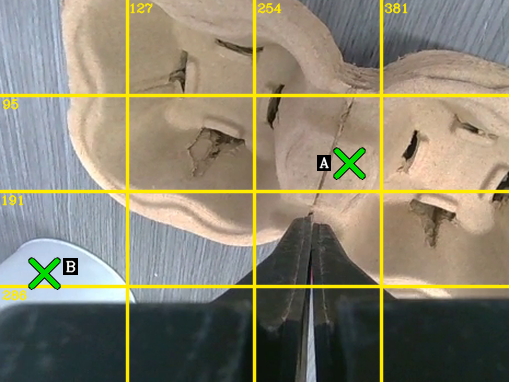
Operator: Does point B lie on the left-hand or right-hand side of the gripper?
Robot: left
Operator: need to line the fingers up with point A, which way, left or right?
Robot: right
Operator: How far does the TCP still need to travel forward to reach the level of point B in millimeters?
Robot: 53
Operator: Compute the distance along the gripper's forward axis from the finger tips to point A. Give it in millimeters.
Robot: 20
